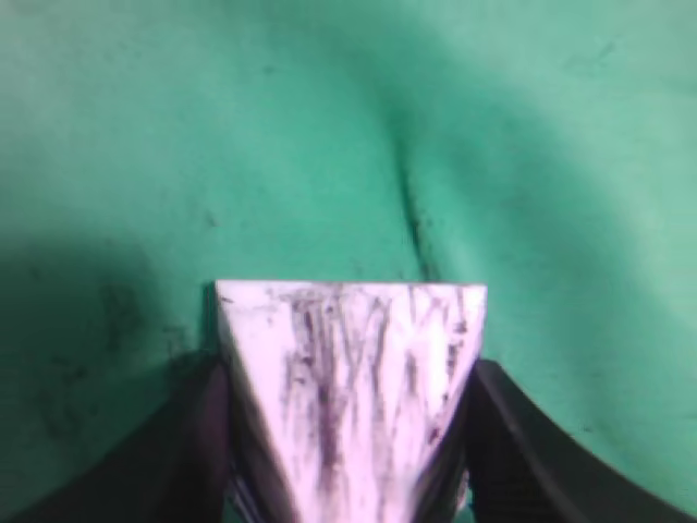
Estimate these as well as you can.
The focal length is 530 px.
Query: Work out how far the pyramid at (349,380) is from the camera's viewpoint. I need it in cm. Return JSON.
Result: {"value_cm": 10.3}
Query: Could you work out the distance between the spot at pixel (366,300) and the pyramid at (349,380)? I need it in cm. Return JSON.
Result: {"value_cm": 1.8}
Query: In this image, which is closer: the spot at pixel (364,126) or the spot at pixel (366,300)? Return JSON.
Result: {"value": "spot at pixel (366,300)"}
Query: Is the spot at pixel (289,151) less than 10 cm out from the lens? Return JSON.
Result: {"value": false}
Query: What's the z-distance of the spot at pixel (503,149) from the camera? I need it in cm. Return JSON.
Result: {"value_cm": 14.5}
